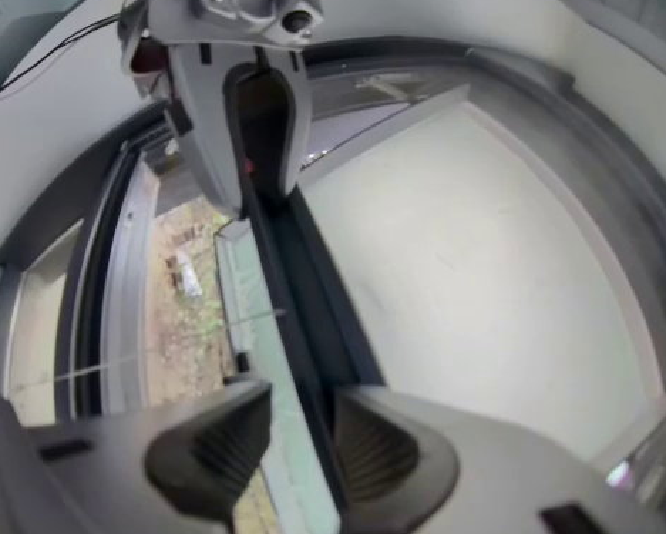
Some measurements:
Operator: Tell me the distance from the viewpoint to point (249, 269). (Unit: cm)
Robot: 50.6 cm
Operator: What's the distance to point (430, 178) from the camera position? (Unit: cm)
Robot: 41.8 cm
Operator: Which would the camera see as farther away: point (365, 288) or point (362, 396)?
Robot: point (365, 288)
Operator: What's the range from the camera to point (140, 262)? (Unit: cm)
Robot: 25.9 cm
Operator: distance camera point (461, 148)
(Unit: cm)
Robot: 41.3 cm
Operator: depth from camera for point (347, 173)
(Unit: cm)
Robot: 49.4 cm
Operator: Distance between point (362, 396) and point (461, 148) please
(Unit: cm)
Robot: 52.5 cm
